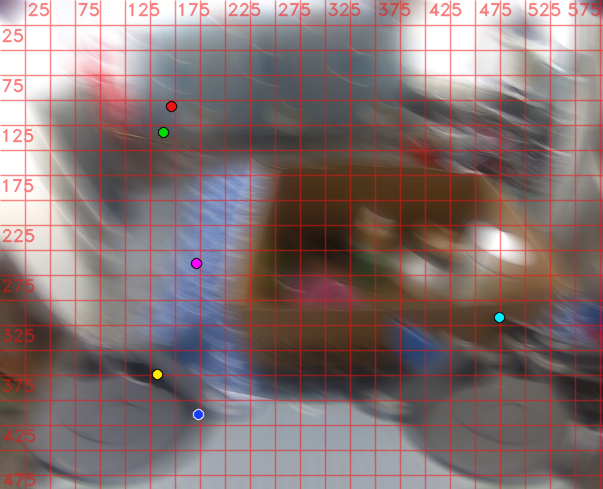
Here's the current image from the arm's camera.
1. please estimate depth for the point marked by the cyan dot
20.7 centimeters.
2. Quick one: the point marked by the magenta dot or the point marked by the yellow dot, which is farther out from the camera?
The point marked by the magenta dot.
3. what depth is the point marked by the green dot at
165.1 centimeters.
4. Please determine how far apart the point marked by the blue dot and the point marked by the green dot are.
207.4 centimeters.
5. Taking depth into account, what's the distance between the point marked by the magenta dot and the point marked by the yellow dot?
34.3 centimeters.
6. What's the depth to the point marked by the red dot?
153.8 centimeters.
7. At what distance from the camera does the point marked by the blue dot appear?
5.8 centimeters.
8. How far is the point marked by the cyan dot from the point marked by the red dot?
201.6 centimeters.
